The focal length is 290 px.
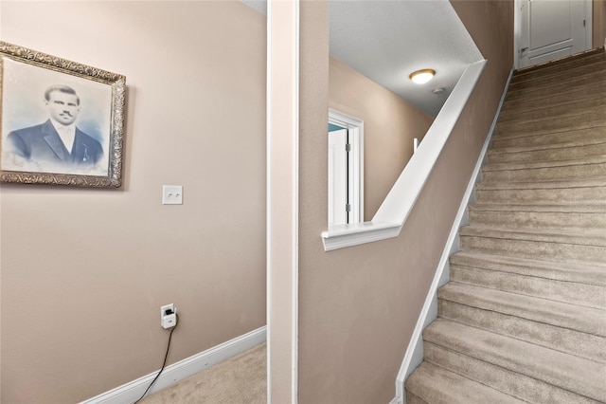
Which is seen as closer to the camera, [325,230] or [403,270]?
[325,230]

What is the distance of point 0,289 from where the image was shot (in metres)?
1.28

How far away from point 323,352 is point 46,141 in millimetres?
1556

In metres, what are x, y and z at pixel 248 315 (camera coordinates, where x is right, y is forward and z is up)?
(-0.41, 2.20, -0.85)

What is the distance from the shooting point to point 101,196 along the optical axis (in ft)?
5.07

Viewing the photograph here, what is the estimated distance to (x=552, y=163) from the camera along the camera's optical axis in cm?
228

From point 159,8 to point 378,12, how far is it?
144 centimetres

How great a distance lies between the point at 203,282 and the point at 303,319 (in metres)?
1.15

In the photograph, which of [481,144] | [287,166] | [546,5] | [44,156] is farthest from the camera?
[546,5]

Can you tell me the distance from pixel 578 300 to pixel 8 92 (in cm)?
295

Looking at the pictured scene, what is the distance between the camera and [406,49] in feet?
8.41

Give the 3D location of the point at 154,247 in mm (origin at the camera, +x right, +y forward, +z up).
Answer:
(-877, 1730, -266)

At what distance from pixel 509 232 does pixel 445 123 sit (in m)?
0.87

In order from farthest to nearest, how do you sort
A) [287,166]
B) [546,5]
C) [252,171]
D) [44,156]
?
[546,5] > [252,171] > [44,156] > [287,166]

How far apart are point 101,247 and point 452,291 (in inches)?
79.9

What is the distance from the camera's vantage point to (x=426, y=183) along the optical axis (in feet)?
5.71

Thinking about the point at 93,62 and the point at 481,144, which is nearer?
the point at 93,62

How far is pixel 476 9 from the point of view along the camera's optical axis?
2.54 meters

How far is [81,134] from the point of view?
1472mm

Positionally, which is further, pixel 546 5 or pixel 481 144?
pixel 546 5

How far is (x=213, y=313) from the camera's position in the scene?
199cm

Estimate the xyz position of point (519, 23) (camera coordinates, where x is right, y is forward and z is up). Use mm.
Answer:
(3327, 4496, 2745)

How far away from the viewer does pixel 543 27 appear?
4480 millimetres
